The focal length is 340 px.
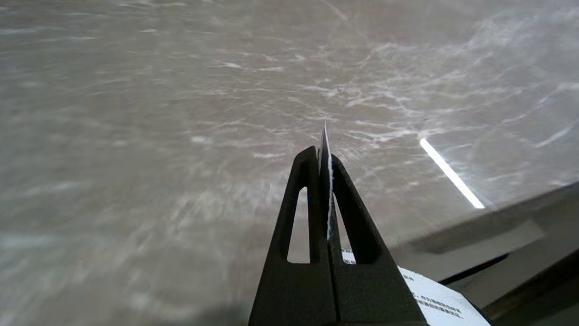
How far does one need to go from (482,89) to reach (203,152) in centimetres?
28.5

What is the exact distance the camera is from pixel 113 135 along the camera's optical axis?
0.251 meters

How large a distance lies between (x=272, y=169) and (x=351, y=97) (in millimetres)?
119

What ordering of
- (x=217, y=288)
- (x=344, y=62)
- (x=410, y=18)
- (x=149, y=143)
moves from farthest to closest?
1. (x=410, y=18)
2. (x=344, y=62)
3. (x=149, y=143)
4. (x=217, y=288)

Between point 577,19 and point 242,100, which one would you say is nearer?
point 242,100

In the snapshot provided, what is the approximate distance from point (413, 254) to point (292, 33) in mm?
276

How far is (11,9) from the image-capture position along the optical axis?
36.3 cm

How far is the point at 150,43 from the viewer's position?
345 millimetres

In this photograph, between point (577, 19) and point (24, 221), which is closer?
point (24, 221)

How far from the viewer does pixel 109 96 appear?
0.923ft

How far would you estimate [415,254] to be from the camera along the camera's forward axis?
0.225 metres

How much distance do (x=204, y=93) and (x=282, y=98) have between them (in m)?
0.068

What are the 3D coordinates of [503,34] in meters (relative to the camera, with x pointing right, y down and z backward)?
(0.276, -0.165, -0.451)

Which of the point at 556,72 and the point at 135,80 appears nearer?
the point at 135,80

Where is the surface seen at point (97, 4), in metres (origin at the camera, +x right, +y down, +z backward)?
(-0.217, -0.179, -0.391)

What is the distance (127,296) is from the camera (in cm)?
17.2

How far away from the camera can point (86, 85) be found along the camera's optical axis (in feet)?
0.945

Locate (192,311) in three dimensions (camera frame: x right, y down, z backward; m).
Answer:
(-0.049, 0.075, -0.171)

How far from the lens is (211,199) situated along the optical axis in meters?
0.221

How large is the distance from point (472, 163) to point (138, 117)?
0.865 feet

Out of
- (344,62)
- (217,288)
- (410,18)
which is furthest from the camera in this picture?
(410,18)

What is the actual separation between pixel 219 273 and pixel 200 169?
0.079m

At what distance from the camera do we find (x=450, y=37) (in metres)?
0.427
